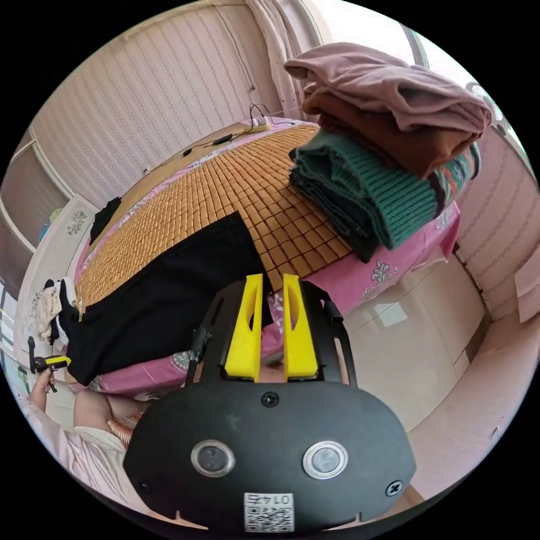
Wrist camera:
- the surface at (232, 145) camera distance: 0.705 m
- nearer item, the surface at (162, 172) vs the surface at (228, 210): the surface at (228, 210)
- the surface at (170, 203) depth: 0.527 m
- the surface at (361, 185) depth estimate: 0.157 m
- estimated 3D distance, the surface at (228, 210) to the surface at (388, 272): 0.386 m
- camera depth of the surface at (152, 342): 0.252 m
